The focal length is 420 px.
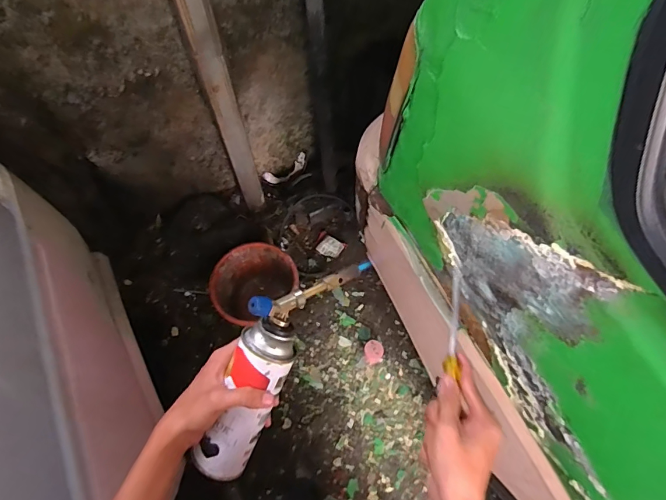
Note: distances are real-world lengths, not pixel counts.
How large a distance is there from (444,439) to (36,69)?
3.453ft

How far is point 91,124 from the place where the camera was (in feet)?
3.422

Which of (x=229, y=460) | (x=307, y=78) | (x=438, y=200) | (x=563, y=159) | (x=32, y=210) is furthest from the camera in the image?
(x=307, y=78)

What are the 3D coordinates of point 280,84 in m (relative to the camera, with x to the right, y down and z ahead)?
(-0.164, -0.522, 1.267)

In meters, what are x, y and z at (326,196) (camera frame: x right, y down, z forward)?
(-0.026, -0.192, 1.472)

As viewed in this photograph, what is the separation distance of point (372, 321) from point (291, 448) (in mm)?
468

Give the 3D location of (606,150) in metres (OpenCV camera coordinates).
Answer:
(0.197, -0.073, 0.310)

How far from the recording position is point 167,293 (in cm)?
148.4

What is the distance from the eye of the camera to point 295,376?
1408 millimetres

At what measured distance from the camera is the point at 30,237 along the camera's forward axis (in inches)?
28.25

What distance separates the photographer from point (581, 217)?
1.161 ft

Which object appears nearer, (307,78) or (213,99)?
(213,99)

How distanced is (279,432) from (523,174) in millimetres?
1202

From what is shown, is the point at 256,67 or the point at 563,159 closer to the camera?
the point at 563,159

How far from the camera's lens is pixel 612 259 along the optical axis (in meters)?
0.347

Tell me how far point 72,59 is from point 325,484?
51.08 inches

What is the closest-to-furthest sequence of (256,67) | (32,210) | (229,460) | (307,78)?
1. (229,460)
2. (32,210)
3. (256,67)
4. (307,78)

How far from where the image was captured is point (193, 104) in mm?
1150

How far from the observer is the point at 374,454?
1310mm

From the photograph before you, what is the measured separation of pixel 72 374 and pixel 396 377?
981 mm

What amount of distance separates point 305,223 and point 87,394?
39.81 inches

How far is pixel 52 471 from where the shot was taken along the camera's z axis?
0.565 meters
